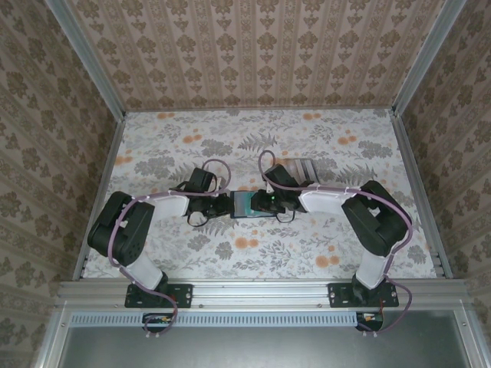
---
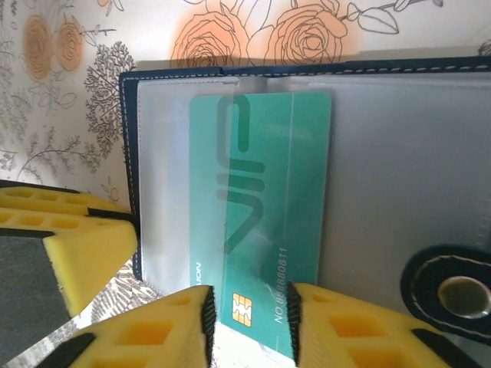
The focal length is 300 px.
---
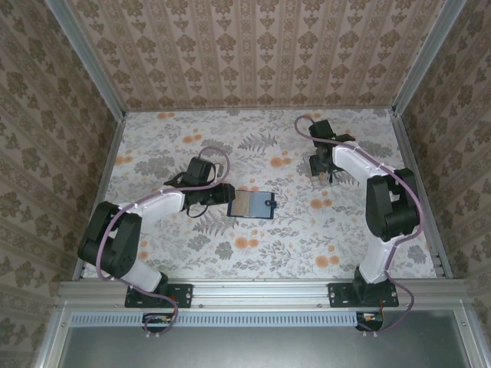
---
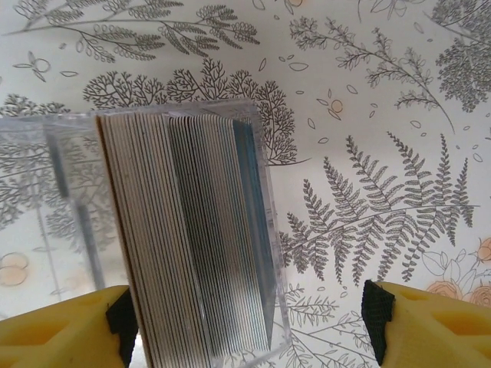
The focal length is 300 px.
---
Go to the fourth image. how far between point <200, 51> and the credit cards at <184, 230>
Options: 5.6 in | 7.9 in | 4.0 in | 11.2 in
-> 4.0 in
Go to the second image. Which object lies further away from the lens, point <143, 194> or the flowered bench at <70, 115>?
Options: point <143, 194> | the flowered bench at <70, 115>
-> the flowered bench at <70, 115>
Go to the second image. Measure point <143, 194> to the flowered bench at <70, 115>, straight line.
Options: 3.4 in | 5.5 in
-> 3.4 in
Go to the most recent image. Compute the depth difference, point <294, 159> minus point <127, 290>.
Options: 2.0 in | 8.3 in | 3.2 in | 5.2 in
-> 3.2 in
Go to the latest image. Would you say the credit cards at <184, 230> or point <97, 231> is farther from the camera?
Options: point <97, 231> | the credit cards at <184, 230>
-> point <97, 231>
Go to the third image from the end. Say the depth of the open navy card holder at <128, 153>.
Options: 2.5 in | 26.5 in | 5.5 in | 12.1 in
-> 5.5 in
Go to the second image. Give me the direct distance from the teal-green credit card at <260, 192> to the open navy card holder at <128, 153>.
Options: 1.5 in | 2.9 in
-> 2.9 in
